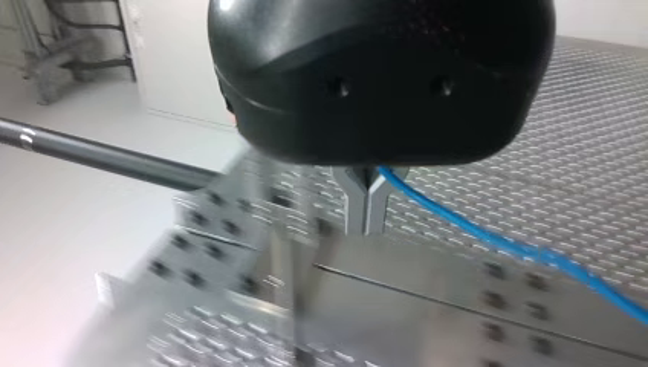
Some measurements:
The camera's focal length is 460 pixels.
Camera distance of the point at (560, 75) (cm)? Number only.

70

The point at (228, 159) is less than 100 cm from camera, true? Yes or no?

No

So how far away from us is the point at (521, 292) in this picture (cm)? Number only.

35

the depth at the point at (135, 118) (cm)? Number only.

187

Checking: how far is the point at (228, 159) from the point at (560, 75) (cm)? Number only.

122

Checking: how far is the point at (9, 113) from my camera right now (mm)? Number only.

1854

